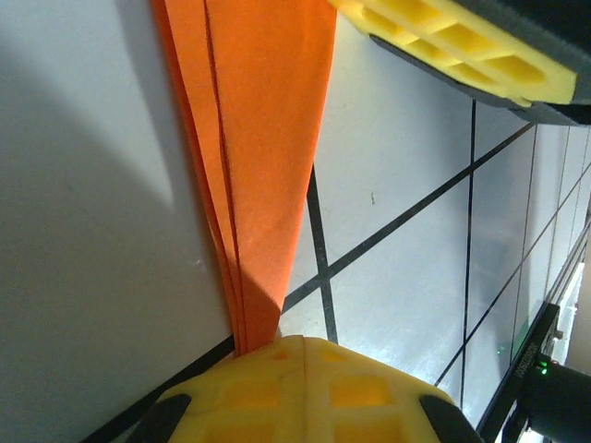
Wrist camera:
closer to camera (the spot at x=452, y=237 vs the paper plane at x=263, y=129) = The paper plane at x=263, y=129
the spot at x=184, y=373 observed depth = 73 millimeters
the spot at x=405, y=141 z-depth = 116 millimeters
the paper plane at x=263, y=129–the spot at x=193, y=404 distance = 52 millimeters
